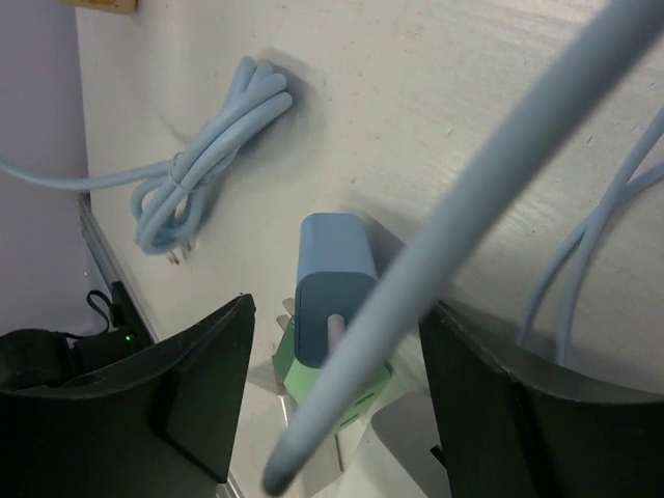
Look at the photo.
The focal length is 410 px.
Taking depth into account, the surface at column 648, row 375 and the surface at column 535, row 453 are 6.2 cm apart.
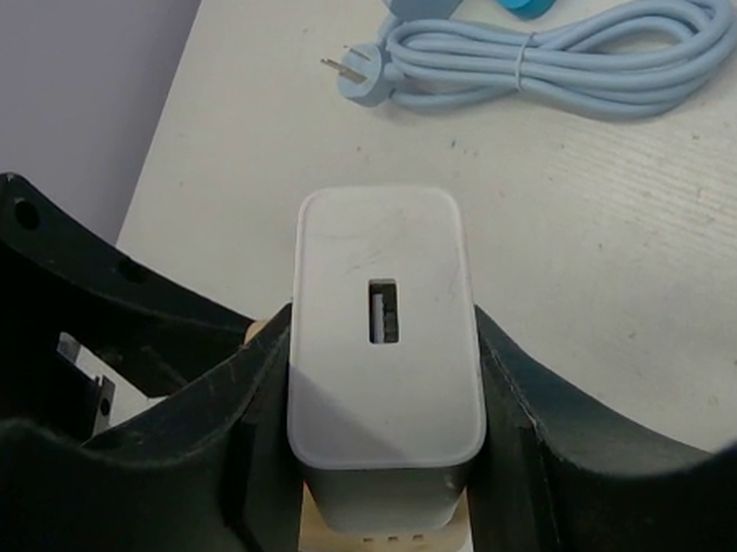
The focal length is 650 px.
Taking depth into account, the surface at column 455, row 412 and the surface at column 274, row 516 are 3.1 cm apart.
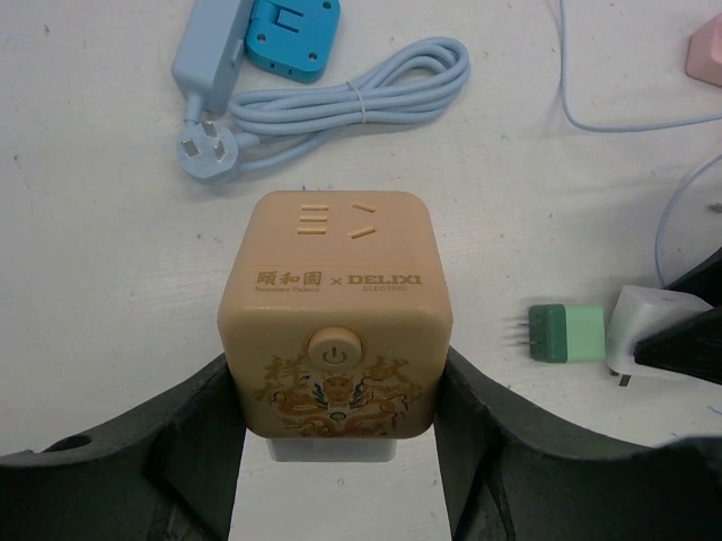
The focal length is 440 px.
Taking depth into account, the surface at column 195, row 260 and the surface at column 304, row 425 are 20.3 cm apart.
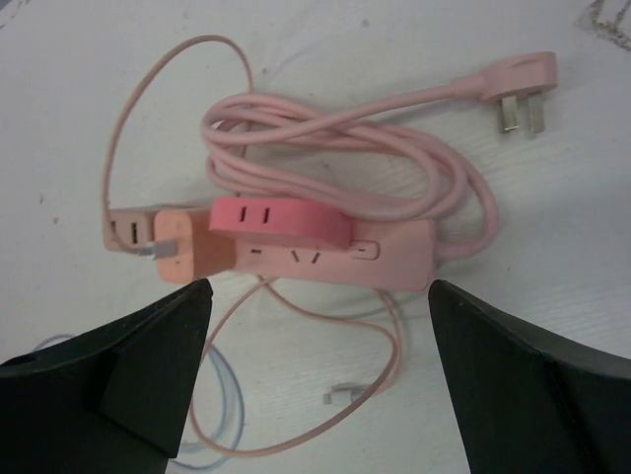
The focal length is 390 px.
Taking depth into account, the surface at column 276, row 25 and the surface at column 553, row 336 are 25.8 cm apart.
